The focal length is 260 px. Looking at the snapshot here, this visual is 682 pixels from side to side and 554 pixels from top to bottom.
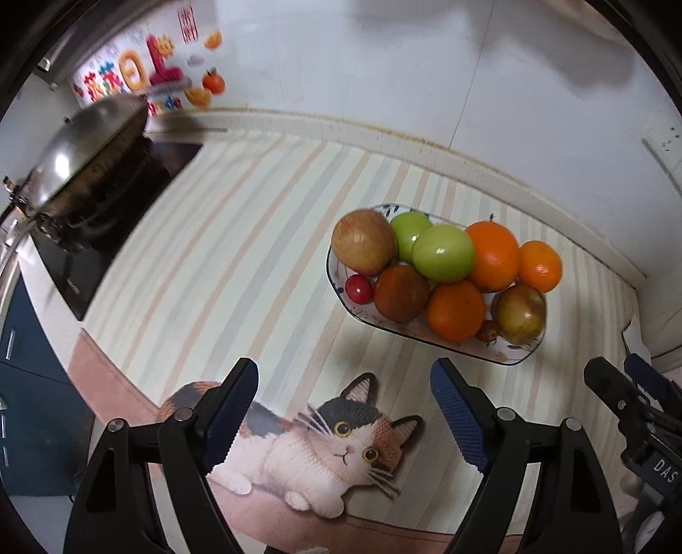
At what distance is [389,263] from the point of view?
0.805 ft

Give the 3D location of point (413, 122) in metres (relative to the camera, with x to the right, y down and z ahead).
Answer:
(0.105, -0.247, 0.322)

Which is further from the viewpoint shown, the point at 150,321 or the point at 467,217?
the point at 467,217

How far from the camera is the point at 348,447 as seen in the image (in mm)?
220

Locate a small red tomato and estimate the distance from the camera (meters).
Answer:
(359, 289), 0.247 meters

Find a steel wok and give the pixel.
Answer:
[81, 171]

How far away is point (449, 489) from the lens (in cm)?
19.7

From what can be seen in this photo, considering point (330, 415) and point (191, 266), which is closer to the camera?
point (330, 415)

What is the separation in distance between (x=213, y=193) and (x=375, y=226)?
0.895 feet

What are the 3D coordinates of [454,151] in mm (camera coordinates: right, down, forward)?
(172, -212, 335)

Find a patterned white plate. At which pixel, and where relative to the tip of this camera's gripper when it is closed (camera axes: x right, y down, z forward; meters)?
(507,356), offset (0.179, 0.038, 0.106)

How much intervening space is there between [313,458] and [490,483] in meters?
0.215

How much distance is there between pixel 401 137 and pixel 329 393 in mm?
364

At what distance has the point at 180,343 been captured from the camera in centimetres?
25.8

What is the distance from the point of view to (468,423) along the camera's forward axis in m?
0.075

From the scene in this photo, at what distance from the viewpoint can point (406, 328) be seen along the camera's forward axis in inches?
9.72

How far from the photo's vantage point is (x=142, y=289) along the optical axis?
28.3 centimetres

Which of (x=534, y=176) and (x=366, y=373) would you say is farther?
(x=534, y=176)

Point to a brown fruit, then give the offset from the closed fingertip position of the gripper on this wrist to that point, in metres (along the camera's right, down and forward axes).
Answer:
(400,292), offset (0.052, -0.032, 0.096)

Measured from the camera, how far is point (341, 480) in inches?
8.08

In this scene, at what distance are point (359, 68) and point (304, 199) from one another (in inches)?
8.36
